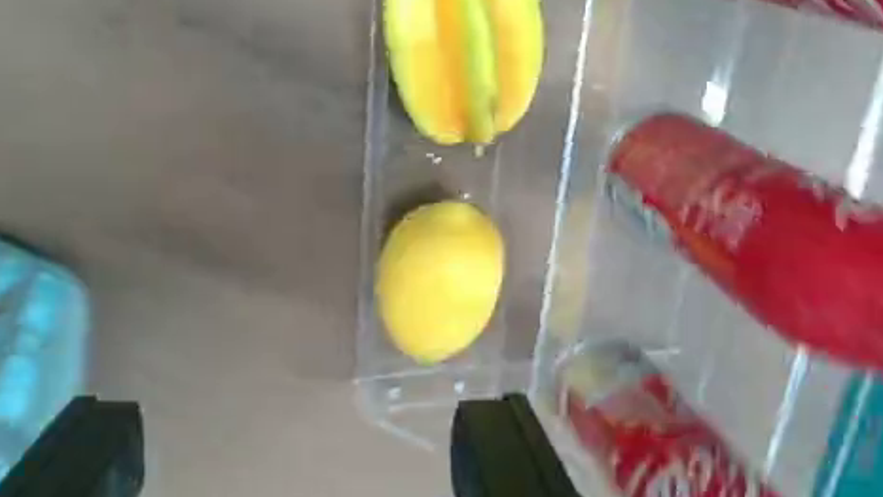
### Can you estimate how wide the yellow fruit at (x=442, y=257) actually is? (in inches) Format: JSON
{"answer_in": 2.5}

